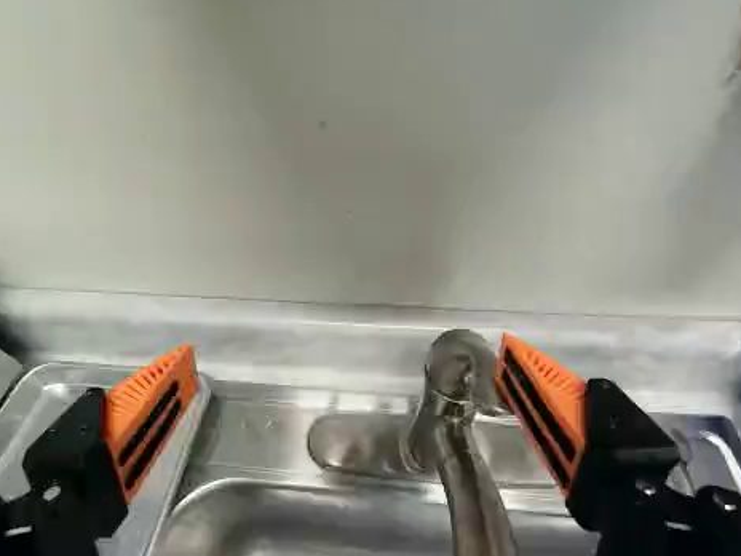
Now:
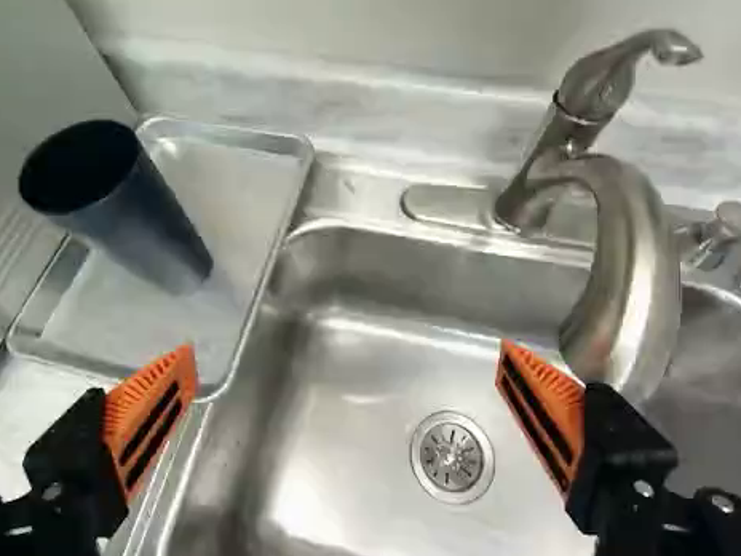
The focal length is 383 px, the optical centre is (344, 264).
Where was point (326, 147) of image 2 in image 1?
[228, 376]
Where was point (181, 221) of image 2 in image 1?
hidden
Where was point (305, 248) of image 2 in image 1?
[204, 511]
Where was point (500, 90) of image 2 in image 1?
[392, 320]
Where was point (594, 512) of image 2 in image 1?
on the gripper
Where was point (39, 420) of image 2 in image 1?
out of view
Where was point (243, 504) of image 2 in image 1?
out of view
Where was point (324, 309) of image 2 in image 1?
out of view
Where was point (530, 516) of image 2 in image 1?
out of view
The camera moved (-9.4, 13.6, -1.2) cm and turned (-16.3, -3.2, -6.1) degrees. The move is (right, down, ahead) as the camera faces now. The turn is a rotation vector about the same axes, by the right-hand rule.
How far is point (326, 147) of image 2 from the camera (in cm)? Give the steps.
In image 1: (228, 376)
Lens distortion: small
Corrected for the turn = (228, 376) rotated by (16.3, 3.2, 6.1) degrees = (250, 252)
Shift in y = 252 − 147 = 105 px
Pixels from centre = 252 − 264 = -12 px
Depth = (focal length × move down − pixels from centre × move ahead) / shift = (383 × 13.6 − (-12) × (-1.2)) / 105 = (5208.8 − 14.4) / 105 = 5194.4 / 105 = 49.5 cm
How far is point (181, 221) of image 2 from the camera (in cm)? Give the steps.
In image 1: hidden, so can't triangulate
Estimated depth ≈ 33.9 cm
